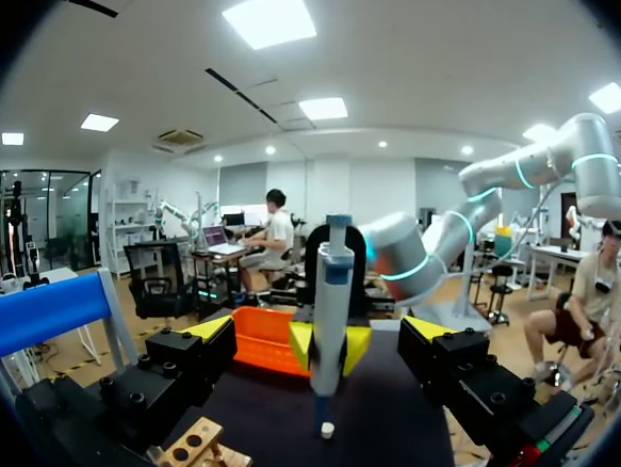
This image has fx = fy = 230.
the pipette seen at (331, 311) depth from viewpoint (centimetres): 14.1
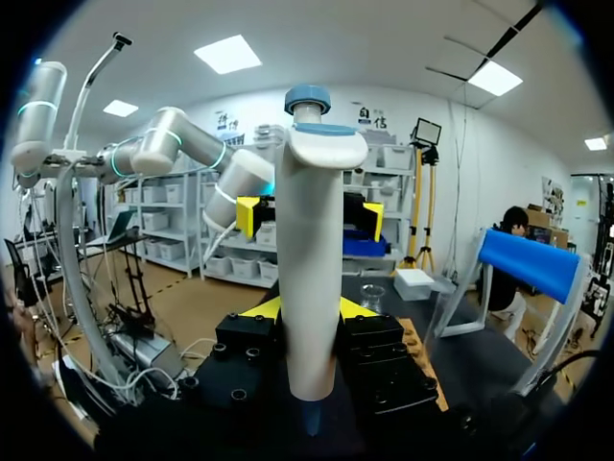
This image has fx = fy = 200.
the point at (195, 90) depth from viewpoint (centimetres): 213.9
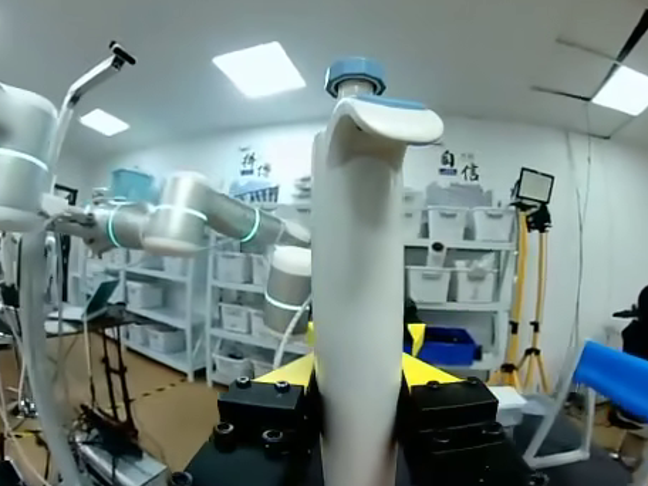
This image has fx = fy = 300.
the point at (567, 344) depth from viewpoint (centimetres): 190.7
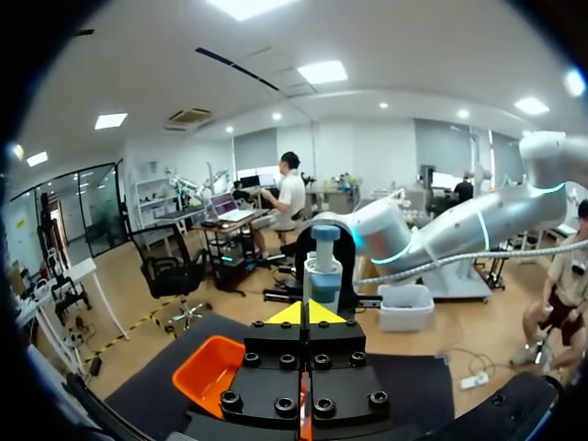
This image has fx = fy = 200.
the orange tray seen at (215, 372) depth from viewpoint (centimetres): 31.0
